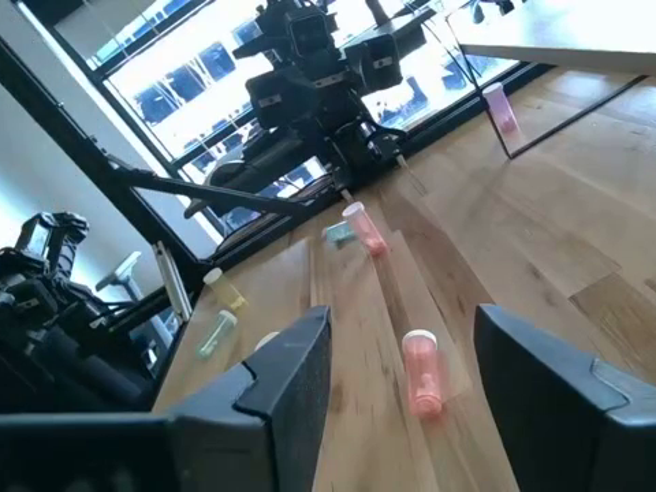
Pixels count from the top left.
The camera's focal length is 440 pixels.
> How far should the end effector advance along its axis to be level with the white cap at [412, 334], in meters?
around 0.198 m
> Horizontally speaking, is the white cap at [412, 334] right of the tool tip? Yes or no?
yes
